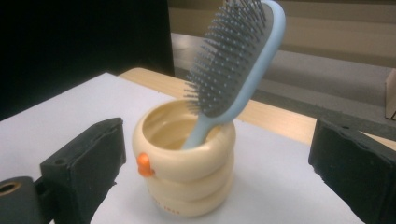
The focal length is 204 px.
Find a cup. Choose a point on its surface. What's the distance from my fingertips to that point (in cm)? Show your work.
Where the fingertips would meet: at (213, 123), depth ≈ 11.2 cm
Cup: at (186, 170), depth ≈ 17.2 cm
Forward = object depth − fingertip depth = 17.2 − 11.2 = 6.0 cm
Right of the fingertips ≈ -1.8 cm
Down from the fingertips ≈ 4.3 cm
Straight-line distance = √(forward² + right² + down²) = √(6.0² + (-1.8)² + 4.3²) = 7.6 cm
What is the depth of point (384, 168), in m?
0.060
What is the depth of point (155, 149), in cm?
17.4
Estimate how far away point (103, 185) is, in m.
0.072
